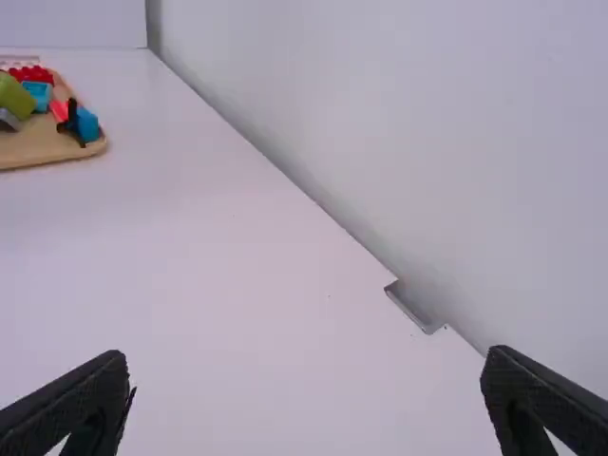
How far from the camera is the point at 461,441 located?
28.5cm

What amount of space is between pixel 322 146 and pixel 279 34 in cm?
16.6

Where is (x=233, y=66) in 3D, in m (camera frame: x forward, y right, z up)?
(0.596, -0.116, 0.267)

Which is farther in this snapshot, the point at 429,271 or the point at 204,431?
the point at 429,271

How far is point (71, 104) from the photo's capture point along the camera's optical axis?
17.59 inches

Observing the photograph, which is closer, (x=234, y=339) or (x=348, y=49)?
(x=234, y=339)

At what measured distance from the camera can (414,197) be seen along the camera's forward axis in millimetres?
397

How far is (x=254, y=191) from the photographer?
474 millimetres

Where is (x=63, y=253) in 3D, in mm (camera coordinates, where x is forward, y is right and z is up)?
(336, -220, -19)

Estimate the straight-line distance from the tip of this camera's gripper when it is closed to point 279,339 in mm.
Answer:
231

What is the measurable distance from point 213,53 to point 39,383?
1.837 ft

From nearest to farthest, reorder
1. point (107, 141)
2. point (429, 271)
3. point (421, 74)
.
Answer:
1. point (421, 74)
2. point (429, 271)
3. point (107, 141)

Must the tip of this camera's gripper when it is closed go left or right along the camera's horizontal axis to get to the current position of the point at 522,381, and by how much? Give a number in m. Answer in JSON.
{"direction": "right", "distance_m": 0.045}

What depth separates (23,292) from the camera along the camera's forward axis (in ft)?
0.981

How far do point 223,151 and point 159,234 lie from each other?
193mm

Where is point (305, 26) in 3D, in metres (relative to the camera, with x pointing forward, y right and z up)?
(0.459, 0.000, 0.256)

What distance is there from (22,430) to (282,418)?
0.233 metres

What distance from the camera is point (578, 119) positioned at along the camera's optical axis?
27.5cm

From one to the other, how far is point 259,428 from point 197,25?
658mm

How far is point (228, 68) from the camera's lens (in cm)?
60.9

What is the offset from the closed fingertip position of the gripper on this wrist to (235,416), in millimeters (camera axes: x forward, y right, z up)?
(167, -50, -95)

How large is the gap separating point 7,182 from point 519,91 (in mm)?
500

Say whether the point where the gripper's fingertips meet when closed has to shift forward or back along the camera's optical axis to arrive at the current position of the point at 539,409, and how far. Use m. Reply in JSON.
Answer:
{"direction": "back", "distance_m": 0.022}

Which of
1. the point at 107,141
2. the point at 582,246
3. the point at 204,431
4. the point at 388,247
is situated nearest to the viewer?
the point at 204,431

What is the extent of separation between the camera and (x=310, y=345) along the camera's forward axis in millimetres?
320

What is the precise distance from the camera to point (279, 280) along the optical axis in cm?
36.9

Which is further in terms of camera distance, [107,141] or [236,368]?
[107,141]
